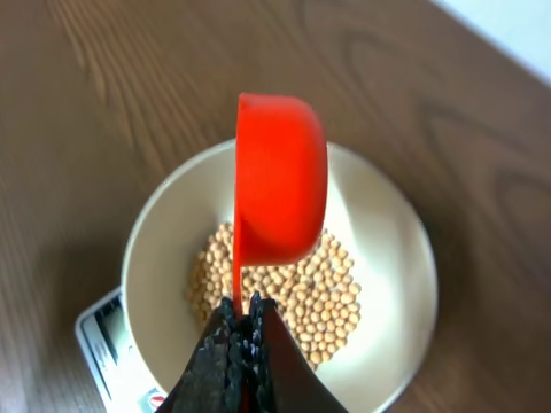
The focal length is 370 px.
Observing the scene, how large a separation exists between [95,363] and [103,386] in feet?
0.058

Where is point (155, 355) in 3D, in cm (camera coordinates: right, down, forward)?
(-6.5, 8.0, 19.4)

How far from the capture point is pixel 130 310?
0.196 metres

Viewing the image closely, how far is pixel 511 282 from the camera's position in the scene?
294mm

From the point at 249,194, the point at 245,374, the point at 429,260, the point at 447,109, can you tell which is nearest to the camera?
the point at 245,374

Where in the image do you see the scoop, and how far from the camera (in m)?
(276, 177), 0.108 m

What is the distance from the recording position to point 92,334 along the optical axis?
0.271m

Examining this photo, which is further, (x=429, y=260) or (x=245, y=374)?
(x=429, y=260)

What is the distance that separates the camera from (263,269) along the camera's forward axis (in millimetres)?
258

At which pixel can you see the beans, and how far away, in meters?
(313, 288), 0.254 meters

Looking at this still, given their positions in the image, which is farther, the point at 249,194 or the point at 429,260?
the point at 429,260

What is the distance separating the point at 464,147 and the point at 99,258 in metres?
0.330

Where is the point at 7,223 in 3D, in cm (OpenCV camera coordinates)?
(-25.3, 1.6, 32.6)

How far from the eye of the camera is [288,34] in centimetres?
39.8

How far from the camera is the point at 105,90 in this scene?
381 millimetres

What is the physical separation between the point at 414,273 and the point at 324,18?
31.1cm

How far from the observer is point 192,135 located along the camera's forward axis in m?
0.354

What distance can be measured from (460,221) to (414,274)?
134 millimetres

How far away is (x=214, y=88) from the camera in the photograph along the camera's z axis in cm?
37.5
